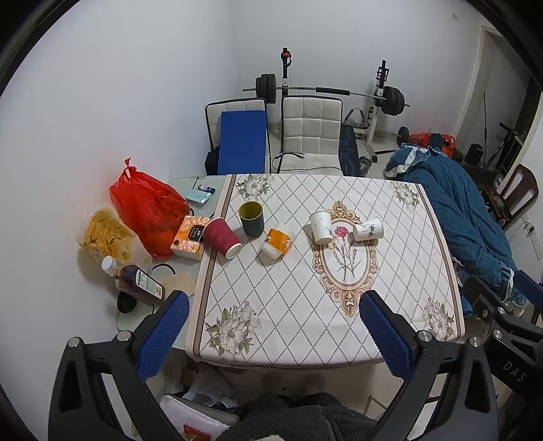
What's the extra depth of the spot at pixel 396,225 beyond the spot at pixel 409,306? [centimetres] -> It's 17.3 centimetres farther away.
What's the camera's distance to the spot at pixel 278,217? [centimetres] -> It's 72.7 centimetres away.
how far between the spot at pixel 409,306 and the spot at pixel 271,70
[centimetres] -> Close to 247.9 centimetres.
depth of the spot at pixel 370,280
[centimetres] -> It's roughly 57.5 centimetres from the lens.
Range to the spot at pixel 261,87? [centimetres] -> Estimated at 166.7 centimetres.
